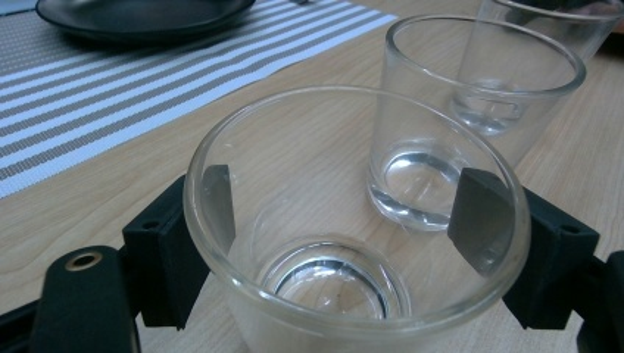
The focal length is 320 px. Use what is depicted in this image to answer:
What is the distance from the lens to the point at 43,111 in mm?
225

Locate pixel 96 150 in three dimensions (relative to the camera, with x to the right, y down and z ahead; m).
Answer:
(-0.135, -0.016, 0.198)

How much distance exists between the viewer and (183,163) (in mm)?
193

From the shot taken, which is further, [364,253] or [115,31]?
[115,31]

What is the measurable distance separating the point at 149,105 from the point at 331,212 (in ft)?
0.565

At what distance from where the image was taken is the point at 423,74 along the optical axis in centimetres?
11.0

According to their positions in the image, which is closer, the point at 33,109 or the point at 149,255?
the point at 149,255

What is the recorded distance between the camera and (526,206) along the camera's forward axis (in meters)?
0.073

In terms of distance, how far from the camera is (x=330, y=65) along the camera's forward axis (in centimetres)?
29.1

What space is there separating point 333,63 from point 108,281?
0.271m

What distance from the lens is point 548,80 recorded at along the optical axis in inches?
5.57

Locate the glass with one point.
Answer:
(353, 227)

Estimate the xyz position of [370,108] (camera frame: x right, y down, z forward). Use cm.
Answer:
(2.1, -2.5, 11.6)

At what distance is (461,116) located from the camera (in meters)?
0.095

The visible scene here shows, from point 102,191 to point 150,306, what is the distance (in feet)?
0.436

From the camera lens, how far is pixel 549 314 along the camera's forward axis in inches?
2.79

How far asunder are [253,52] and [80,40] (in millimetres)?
172
